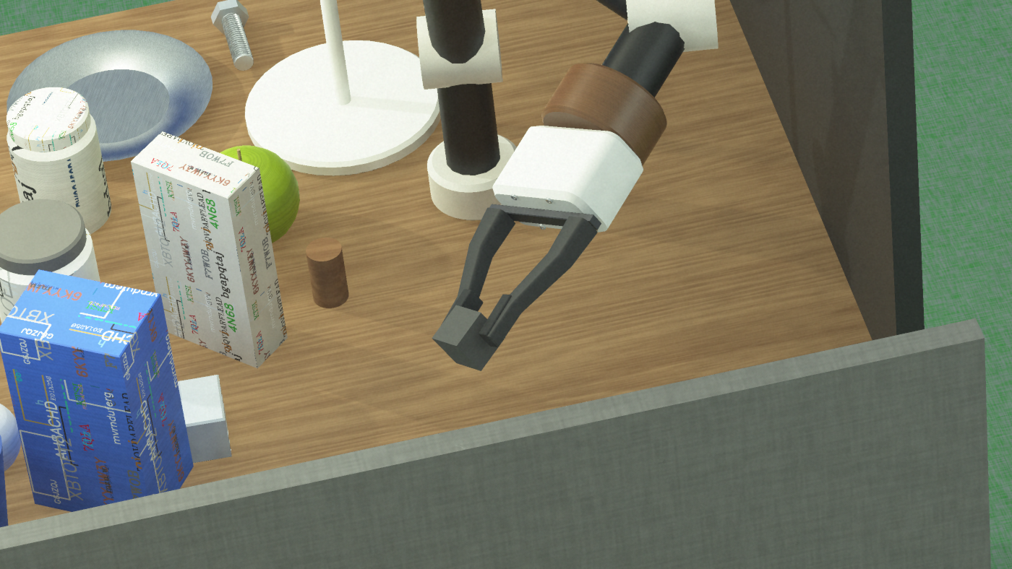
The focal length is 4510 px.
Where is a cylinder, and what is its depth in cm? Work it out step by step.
Pixel: (327, 272)
Edge pixels: (321, 237), (332, 307)
Apparent size = √((332 − 321)² + (307 − 237)²) = 71 px
Real size ≈ 5.3 cm
Distance = focal length × real size ÷ apparent size = 4510 × 5.3 ÷ 71 = 336.7 cm
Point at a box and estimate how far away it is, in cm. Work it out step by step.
Pixel: (94, 393)
Edge pixels: (11, 399), (174, 368)
Apparent size = √((174 − 11)² + (399 − 368)²) = 166 px
Real size ≈ 11.3 cm
Distance = focal length × real size ÷ apparent size = 4510 × 11.3 ÷ 166 = 307.0 cm
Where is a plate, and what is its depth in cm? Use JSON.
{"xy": [126, 85], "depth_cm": 350.2}
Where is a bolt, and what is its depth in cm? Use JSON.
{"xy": [233, 31], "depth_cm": 351.6}
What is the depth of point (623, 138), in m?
2.91
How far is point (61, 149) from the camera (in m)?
3.31
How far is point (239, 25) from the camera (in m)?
3.52
